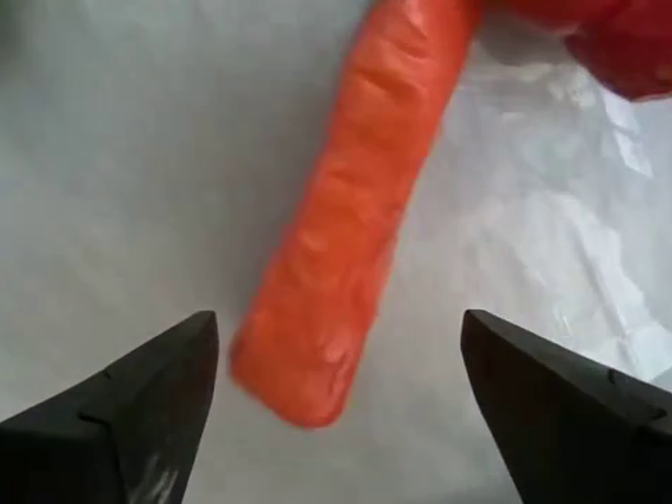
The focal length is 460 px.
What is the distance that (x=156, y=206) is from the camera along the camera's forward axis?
0.141 meters

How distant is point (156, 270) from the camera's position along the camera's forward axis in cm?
15.4

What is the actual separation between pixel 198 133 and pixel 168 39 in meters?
0.025

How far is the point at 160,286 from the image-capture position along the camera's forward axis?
0.157 m

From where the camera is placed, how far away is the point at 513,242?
5.79 inches

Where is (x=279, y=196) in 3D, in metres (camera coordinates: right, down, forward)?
(-0.018, -0.017, 0.139)

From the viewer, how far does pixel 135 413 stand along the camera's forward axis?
0.207ft

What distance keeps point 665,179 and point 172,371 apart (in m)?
0.141

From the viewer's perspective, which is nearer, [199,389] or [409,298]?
[199,389]

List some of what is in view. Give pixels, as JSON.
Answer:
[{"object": "orange carrot", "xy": [356, 223]}]

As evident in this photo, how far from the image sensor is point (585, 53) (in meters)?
0.116

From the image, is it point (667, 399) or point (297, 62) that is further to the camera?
point (297, 62)

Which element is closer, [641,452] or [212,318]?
[641,452]

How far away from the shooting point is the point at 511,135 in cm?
13.0

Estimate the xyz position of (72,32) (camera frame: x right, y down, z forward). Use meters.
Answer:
(-0.071, -0.059, 0.116)

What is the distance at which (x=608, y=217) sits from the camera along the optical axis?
0.468 feet

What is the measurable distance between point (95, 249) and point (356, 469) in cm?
14.5

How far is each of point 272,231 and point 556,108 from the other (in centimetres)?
8.7
